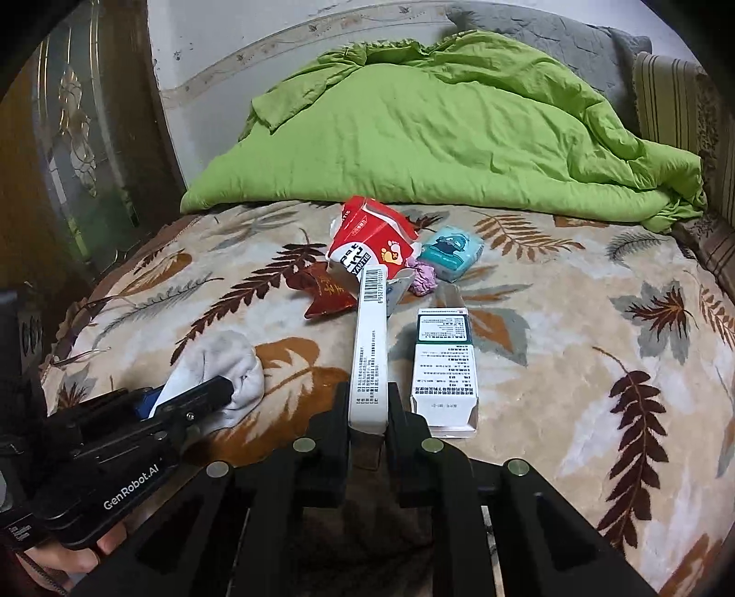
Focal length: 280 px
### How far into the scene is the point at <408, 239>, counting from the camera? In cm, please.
That's 26.5 centimetres.

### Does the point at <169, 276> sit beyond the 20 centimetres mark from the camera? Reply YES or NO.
YES

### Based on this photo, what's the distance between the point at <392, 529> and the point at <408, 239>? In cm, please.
Close to 24.0 centimetres.

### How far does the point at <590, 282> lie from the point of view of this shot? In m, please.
That's 0.225 metres.

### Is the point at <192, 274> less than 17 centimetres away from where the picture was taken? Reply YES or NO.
NO

